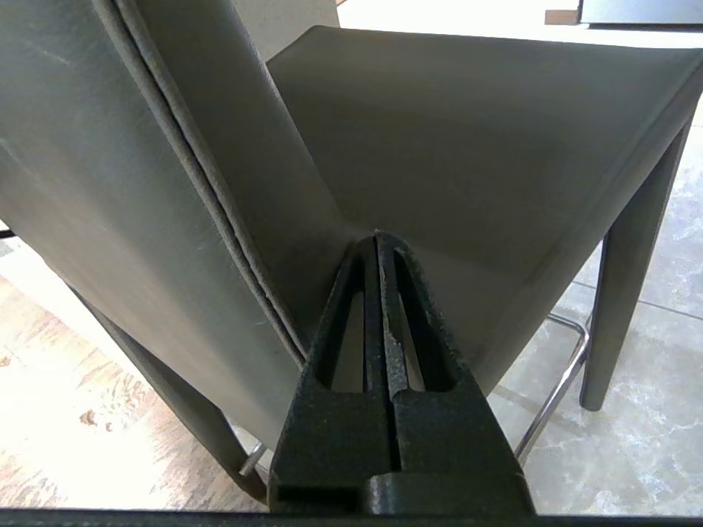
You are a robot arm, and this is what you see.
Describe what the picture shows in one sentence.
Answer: A black gripper points at the place where the seat and backrest of a grey upholstered chair meet, with a shiny metal bar near its legs and pale tiles on the floor.
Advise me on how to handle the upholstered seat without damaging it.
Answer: Grip gently and avoid scratching the cover
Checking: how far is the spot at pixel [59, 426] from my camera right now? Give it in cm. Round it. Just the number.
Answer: 90
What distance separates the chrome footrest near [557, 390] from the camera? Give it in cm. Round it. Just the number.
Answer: 76
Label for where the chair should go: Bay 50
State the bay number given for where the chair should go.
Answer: The chair should go in Bay 50.
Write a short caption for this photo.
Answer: Black gripper at a grey chair
